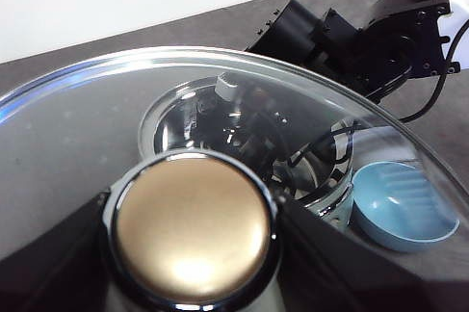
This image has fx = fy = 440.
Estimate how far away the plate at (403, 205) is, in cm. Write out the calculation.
Physical span ≈ 11.5 cm
Edge pixels: (363, 167), (429, 246)
Apparent span = √((429 - 363)² + (246 - 167)²) = 103 px
Depth = focal length × physical span / apparent span = 440 × 11.5 / 103 = 49.1 cm
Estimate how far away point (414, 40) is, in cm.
37.4
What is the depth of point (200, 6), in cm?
98.1
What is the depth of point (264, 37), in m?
0.414
